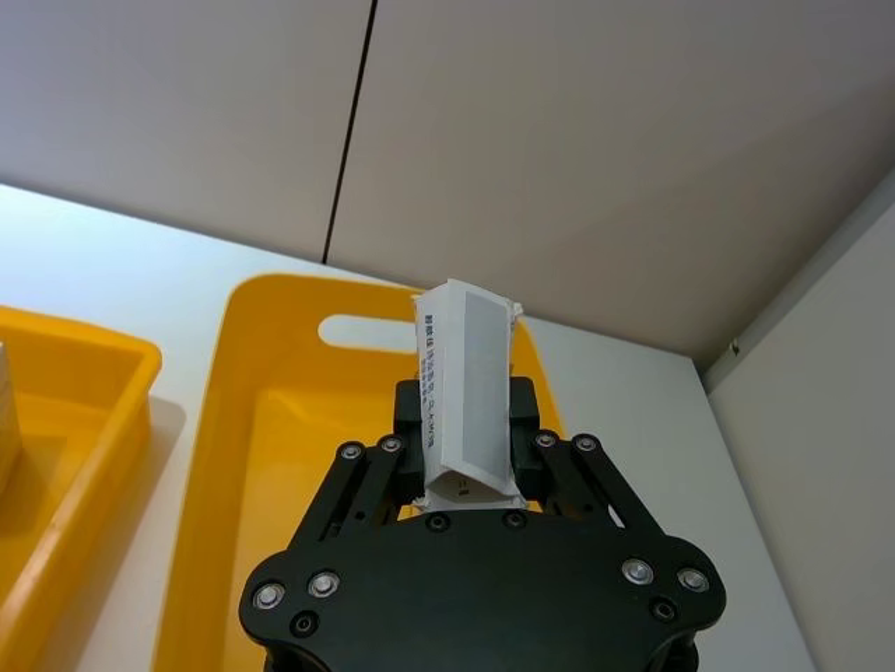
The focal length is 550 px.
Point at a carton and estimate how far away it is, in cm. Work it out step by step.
Location: (469, 380)
Opposite edges: (420, 395), (509, 395)
Size in the image = 509 - 420 = 89 px
Actual size: about 2.6 cm
Distance = focal length * actual size / size in the image = 550 * 2.6 / 89 = 16.1 cm
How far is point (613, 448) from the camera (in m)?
0.507
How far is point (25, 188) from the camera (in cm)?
47.7
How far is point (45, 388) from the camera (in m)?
0.336
